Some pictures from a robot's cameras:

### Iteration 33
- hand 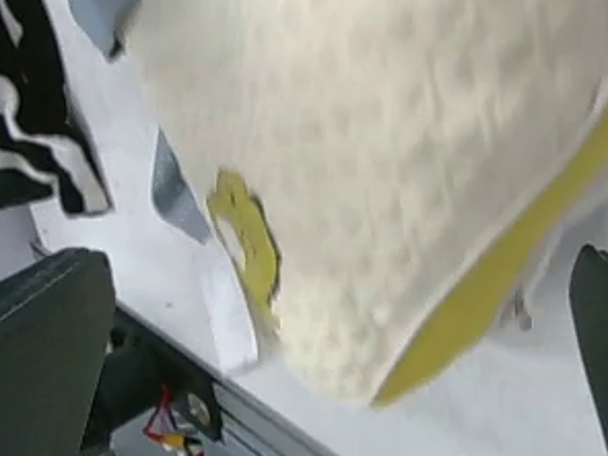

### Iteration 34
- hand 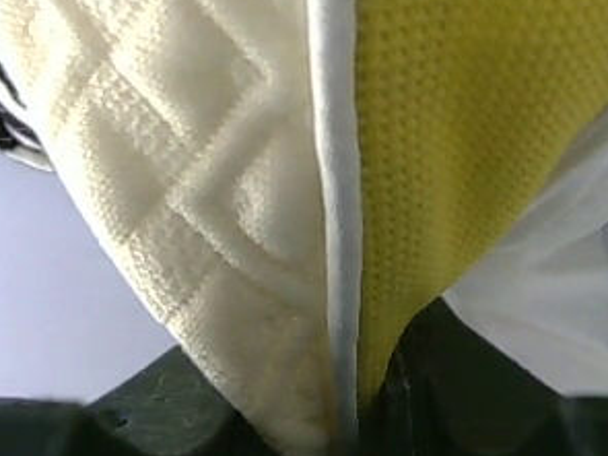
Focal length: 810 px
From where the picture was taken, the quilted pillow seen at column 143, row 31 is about 7 cm away.
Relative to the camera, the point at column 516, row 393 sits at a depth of 8 cm.
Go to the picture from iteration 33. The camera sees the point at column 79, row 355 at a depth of 13 cm.
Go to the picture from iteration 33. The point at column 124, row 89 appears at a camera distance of 56 cm.
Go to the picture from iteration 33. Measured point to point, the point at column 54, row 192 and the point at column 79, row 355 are 60 cm apart.
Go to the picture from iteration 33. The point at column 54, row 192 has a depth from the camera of 71 cm.
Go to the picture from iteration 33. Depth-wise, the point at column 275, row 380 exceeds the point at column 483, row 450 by 17 cm.
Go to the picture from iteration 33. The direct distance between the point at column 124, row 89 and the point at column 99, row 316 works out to 44 cm.
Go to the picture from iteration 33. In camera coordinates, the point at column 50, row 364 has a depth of 12 cm.
